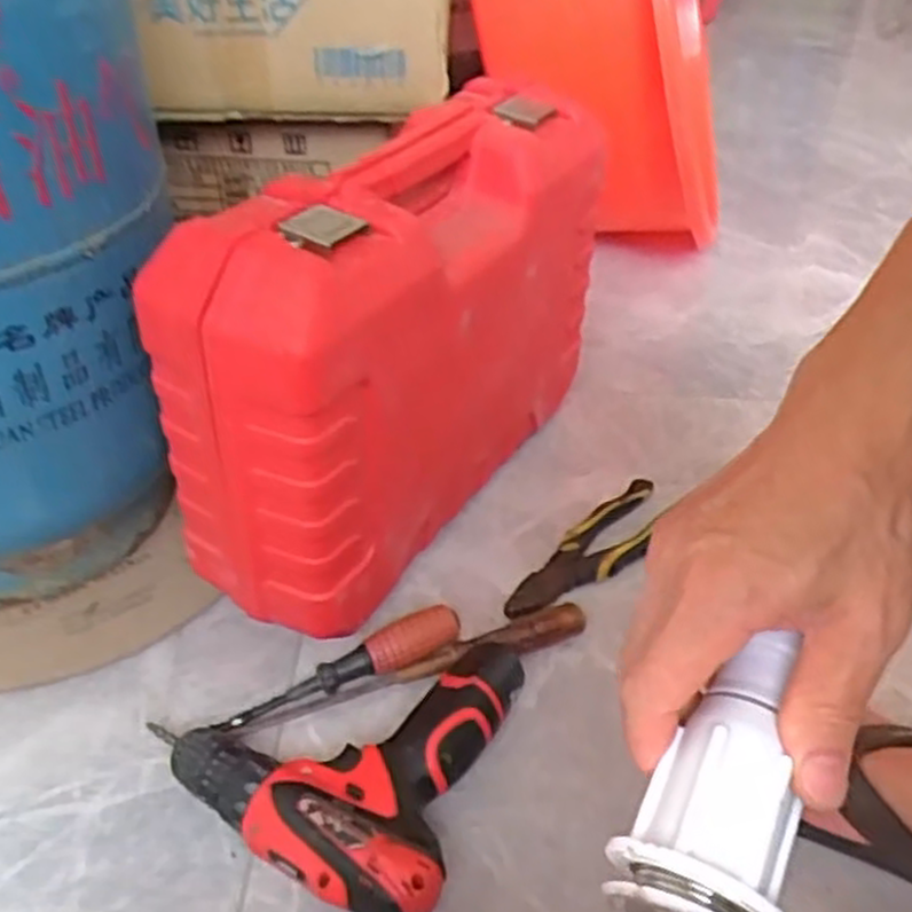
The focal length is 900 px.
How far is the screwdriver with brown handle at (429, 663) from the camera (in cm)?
63.3
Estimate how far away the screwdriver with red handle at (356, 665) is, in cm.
62.8
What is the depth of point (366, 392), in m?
0.60
